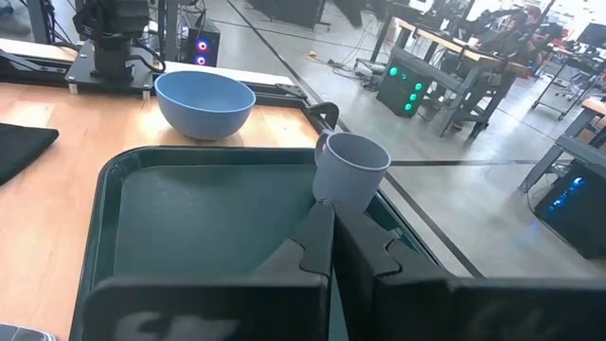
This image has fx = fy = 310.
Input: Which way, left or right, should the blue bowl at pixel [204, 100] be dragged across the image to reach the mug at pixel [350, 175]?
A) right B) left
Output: A
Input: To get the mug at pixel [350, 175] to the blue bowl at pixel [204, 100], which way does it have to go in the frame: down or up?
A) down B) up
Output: B
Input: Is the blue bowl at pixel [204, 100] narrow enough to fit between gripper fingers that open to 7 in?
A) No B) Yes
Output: B
